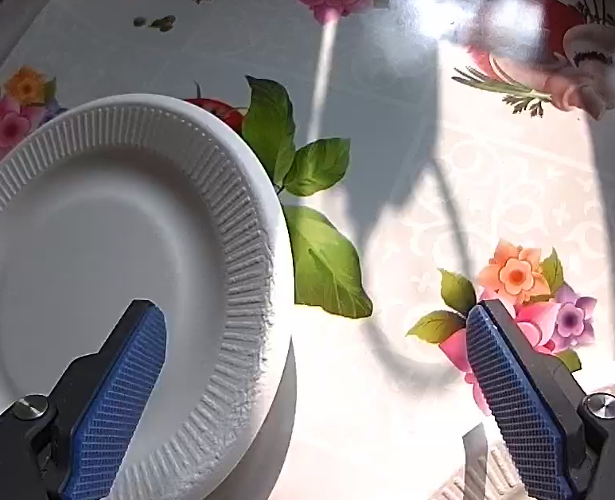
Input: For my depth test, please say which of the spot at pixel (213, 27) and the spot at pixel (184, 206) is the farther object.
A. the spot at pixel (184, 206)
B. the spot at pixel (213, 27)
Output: B
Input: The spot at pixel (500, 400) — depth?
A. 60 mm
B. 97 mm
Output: B
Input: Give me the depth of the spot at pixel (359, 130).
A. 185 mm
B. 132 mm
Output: A
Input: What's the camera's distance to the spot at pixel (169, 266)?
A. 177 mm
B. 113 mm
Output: A
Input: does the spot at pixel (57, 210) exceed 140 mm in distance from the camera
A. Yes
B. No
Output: A
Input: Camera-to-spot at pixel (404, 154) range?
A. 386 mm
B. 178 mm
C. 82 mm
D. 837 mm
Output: B
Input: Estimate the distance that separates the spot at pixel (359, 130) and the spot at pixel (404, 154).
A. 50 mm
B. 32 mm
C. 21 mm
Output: C
